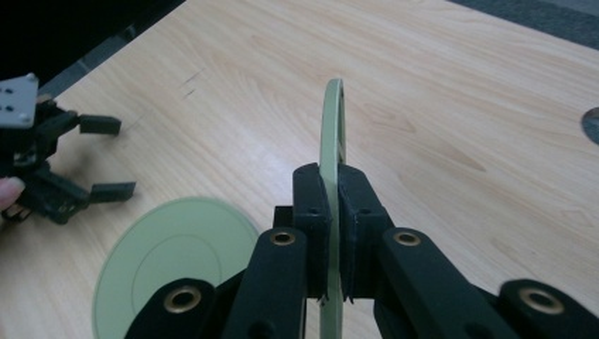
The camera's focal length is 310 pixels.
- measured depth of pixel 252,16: 43.7 centimetres.
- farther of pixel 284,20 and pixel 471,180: Pixel 284,20.
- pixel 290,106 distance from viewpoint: 34.8 centimetres.
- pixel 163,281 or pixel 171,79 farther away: Pixel 171,79.
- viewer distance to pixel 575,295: 22.1 centimetres.
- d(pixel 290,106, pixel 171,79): 17.4 centimetres.
